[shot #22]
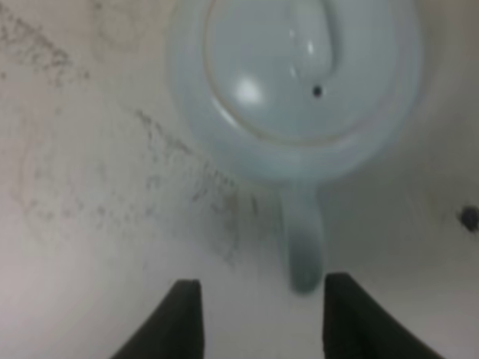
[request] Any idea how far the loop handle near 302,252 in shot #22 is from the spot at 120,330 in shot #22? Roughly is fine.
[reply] That's roughly 8 centimeters.
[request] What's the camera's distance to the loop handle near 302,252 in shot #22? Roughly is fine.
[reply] Roughly 19 centimeters from the viewpoint.
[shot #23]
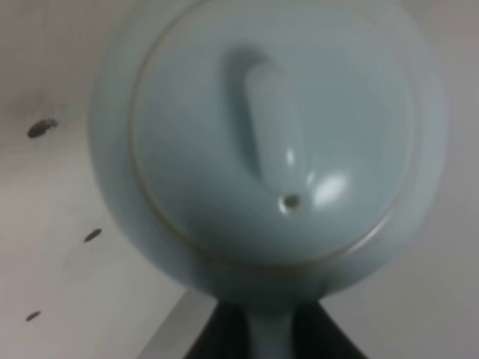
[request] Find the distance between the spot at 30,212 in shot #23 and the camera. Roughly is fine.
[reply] Depth: 25 centimeters.
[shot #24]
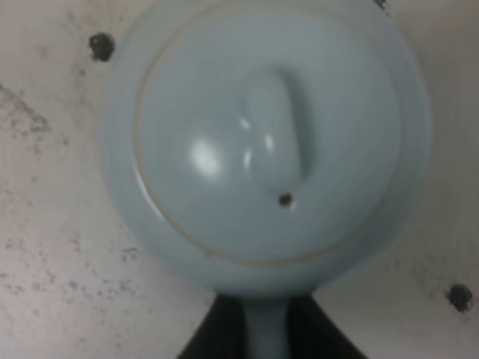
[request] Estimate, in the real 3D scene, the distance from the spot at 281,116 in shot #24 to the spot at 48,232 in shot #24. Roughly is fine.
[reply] I get 10 centimeters.
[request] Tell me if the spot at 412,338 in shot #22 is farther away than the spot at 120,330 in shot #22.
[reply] No.
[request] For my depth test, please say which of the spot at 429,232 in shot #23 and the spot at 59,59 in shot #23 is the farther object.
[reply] Farther: the spot at 429,232 in shot #23
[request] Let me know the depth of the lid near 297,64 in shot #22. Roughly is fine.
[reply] Looks like 18 centimeters.
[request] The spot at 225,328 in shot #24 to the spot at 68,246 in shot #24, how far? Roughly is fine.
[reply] About 10 centimeters, straight-line.
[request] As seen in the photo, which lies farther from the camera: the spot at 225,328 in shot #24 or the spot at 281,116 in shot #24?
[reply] It's the spot at 281,116 in shot #24.
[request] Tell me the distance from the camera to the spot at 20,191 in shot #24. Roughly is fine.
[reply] 17 centimeters from the camera.
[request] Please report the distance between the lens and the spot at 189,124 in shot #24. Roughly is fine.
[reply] Depth: 13 centimeters.
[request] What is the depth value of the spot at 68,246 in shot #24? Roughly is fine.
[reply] Estimated at 17 centimeters.
